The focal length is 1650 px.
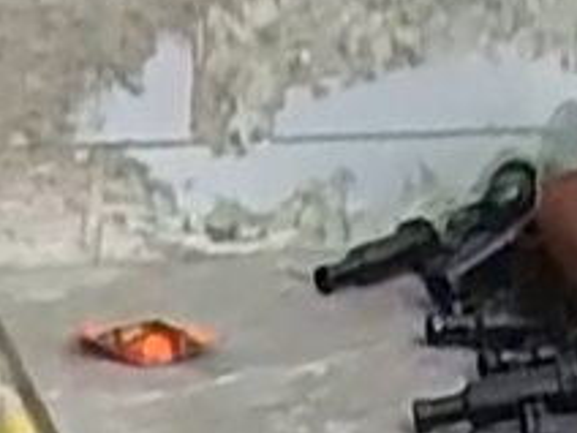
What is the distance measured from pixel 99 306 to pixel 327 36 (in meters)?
0.16

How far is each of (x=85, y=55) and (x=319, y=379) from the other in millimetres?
176

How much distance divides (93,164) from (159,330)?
0.11 m

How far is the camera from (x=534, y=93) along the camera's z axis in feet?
2.66

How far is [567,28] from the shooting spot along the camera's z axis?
80.3cm

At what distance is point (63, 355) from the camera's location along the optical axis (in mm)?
678

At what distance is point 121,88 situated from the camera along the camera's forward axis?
731mm

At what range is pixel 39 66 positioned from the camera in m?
0.72

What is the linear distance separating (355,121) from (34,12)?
0.17 meters

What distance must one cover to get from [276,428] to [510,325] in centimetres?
13.6

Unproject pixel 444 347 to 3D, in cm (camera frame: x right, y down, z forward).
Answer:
(6.8, 5.7, 71.9)

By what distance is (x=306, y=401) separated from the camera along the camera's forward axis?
67.1 cm

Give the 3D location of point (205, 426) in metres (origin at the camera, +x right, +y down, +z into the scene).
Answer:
(-0.033, 0.083, 0.647)

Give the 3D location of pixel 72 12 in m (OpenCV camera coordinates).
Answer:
(-0.093, -0.088, 0.712)

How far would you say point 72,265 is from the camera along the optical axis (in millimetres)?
758

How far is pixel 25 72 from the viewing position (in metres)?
0.72

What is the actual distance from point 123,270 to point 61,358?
0.09 metres

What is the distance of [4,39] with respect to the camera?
703 millimetres
